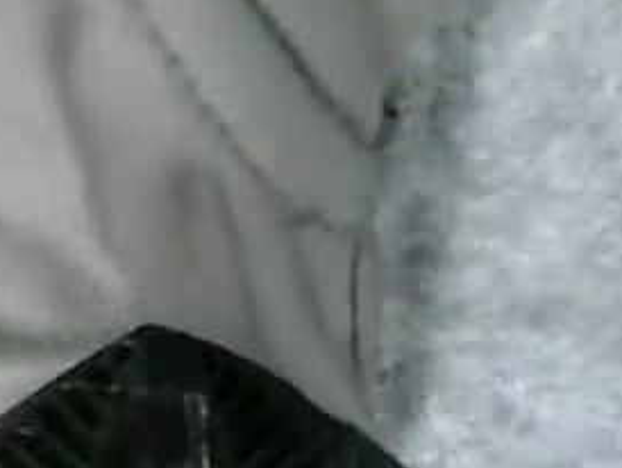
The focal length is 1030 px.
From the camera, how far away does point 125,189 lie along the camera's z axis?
4.35 inches

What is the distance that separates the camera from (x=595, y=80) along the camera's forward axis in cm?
9.9

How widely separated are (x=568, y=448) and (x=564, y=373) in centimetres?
1.2

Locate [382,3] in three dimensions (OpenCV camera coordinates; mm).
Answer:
(7, -22, 97)

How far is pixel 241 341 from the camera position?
0.395 ft

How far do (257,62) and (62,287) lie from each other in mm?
37

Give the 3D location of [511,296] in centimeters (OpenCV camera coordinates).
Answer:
(2.2, 0.7, 11.3)

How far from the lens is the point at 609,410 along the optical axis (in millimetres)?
122

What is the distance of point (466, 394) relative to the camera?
0.122 metres

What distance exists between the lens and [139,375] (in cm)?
11.7

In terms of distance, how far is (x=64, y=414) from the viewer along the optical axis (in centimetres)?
11.1

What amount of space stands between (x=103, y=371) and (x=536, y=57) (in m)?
0.059

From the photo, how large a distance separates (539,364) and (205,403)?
3.8 cm

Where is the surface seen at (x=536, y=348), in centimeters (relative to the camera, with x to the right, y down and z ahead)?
(2.5, 1.3, 11.7)

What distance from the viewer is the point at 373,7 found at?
97 millimetres

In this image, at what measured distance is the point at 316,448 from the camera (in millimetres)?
108

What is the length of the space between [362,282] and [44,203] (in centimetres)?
3.6
